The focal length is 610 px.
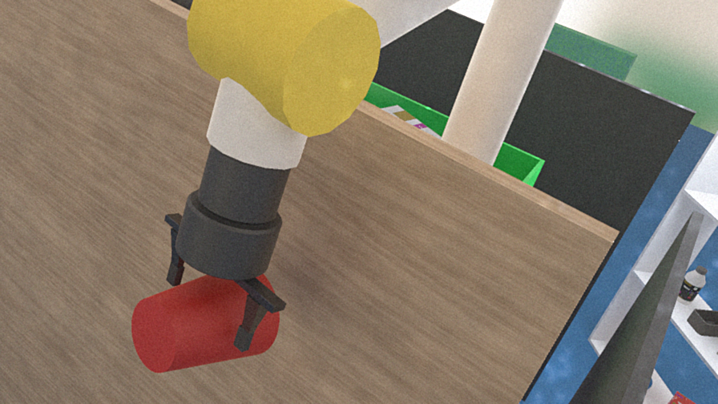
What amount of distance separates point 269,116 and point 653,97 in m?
1.229

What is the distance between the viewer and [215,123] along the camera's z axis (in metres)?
0.377

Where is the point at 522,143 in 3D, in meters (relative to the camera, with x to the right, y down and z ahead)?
(0.418, -0.148, 1.550)

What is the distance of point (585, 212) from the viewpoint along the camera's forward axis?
1.515 m

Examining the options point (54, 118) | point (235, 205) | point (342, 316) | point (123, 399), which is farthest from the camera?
point (123, 399)

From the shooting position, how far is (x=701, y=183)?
179.7cm

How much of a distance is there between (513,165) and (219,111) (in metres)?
0.928

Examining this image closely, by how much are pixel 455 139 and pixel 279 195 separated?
27.9 cm

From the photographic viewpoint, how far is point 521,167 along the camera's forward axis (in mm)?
1206

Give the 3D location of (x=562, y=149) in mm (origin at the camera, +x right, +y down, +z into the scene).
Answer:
(503, -130, 1497)

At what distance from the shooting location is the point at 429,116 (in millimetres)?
1266

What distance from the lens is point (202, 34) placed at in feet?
1.186

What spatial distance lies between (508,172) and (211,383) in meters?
0.775

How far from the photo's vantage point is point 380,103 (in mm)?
1311

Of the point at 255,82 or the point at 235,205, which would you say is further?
the point at 235,205

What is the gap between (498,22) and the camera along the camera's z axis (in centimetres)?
57.1

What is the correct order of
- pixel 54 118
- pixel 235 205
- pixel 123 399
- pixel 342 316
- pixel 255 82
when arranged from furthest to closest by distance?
pixel 123 399
pixel 54 118
pixel 342 316
pixel 235 205
pixel 255 82

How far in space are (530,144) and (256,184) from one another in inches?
49.88

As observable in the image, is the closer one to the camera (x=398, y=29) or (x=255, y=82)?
(x=255, y=82)

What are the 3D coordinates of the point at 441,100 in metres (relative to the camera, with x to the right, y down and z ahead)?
(0.222, -0.274, 1.639)

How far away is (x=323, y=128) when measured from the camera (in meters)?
0.376

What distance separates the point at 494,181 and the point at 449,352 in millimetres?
144
